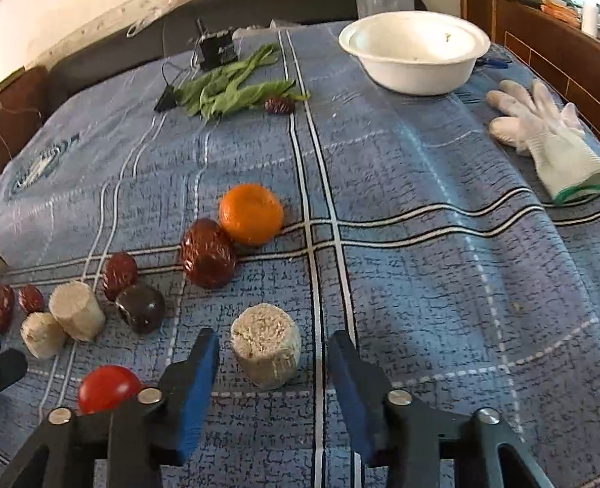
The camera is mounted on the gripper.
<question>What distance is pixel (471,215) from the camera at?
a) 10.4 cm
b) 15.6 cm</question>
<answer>b</answer>
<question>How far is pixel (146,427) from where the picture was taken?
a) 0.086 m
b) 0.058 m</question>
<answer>b</answer>
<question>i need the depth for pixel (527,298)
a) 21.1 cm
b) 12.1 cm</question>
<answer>b</answer>
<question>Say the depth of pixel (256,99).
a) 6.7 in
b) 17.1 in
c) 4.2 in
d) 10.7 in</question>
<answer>d</answer>
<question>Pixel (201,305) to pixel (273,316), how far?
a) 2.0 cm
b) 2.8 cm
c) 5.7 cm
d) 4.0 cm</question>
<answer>c</answer>
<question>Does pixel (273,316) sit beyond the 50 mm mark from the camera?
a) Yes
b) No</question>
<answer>a</answer>
